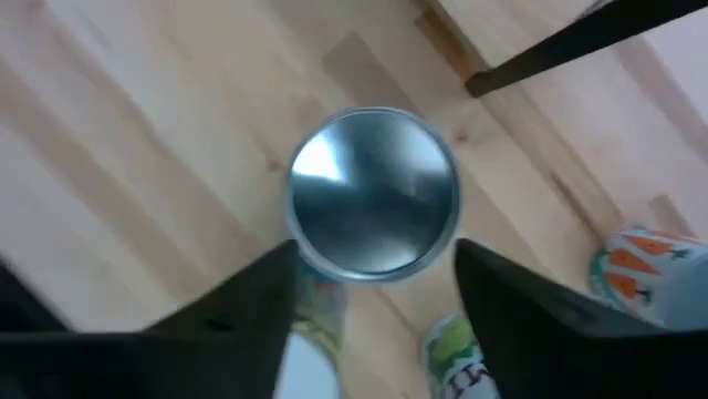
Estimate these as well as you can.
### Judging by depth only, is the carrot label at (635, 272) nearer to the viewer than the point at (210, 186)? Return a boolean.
True

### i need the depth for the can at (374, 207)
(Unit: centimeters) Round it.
About 14 cm

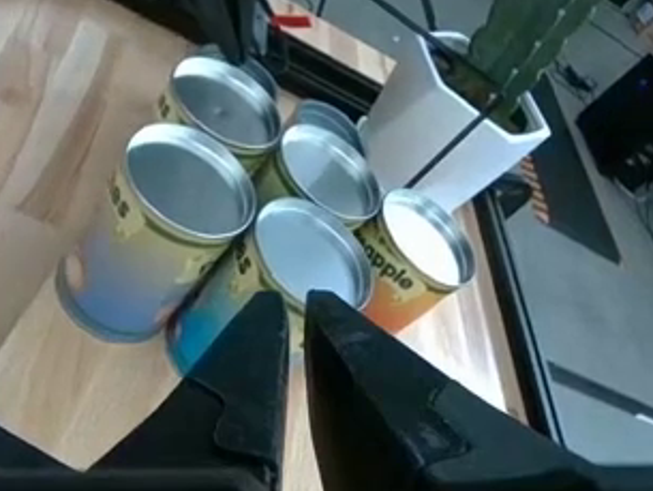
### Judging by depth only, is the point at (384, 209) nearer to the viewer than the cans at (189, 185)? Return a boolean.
False

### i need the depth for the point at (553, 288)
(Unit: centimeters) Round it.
About 255 cm

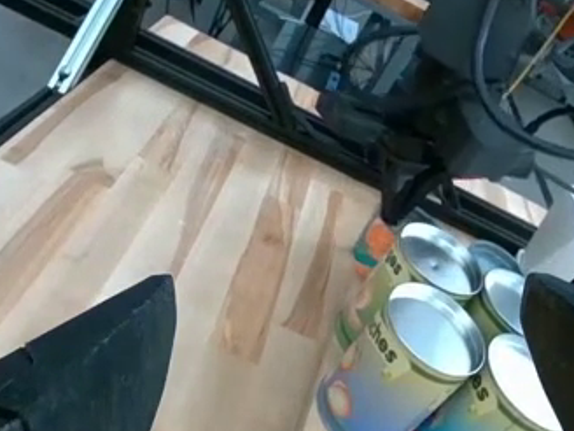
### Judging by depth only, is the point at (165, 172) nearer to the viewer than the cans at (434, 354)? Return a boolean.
False

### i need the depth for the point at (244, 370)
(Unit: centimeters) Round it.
About 43 cm

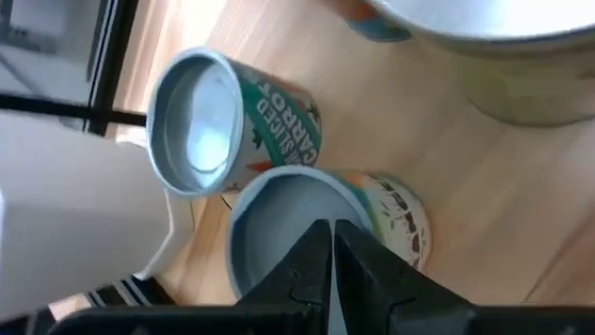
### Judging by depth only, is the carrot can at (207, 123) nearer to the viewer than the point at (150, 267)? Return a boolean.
True

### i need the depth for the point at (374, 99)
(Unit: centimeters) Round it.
About 22 cm

